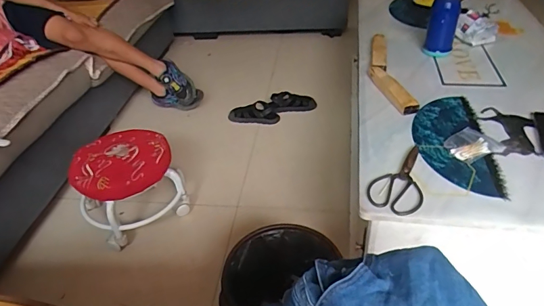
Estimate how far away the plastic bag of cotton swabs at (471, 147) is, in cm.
84.6
